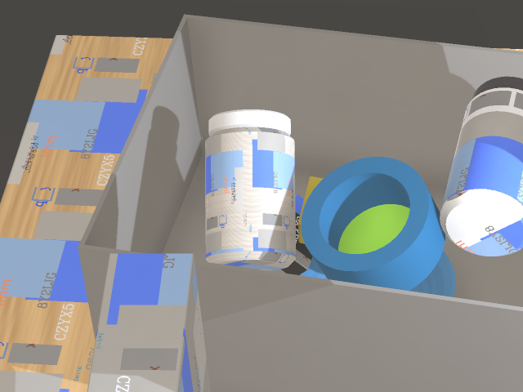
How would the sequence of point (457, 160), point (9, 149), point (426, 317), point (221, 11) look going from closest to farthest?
point (426, 317), point (457, 160), point (9, 149), point (221, 11)

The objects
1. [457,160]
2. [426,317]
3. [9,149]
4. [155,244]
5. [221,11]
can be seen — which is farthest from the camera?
[221,11]

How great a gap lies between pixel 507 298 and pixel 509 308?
23.5cm

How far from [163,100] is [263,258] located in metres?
0.192

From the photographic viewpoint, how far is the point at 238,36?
1.542 metres

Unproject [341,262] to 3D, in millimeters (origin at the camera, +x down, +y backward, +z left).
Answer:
(52, -1348, -63)

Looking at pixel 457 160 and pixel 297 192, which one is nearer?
pixel 457 160

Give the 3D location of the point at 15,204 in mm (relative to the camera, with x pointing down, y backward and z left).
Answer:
(8, -1627, 233)

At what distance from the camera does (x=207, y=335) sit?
1.373 meters

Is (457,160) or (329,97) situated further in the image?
(329,97)

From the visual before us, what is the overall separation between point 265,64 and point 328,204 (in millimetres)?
214

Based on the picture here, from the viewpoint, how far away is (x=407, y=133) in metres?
1.572

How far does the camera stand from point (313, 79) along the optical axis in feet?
5.103

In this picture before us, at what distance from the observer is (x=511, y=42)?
3.160m

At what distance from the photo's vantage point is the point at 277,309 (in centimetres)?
133.0

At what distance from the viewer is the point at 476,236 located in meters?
1.365

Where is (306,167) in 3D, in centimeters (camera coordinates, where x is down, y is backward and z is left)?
(-2.7, -163.4, -4.3)

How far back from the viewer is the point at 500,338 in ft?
4.230

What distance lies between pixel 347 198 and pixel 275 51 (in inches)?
7.84

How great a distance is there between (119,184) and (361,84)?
26.3cm

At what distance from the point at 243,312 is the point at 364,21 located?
1946 millimetres

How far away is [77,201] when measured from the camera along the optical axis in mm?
1626

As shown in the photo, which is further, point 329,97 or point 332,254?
point 329,97
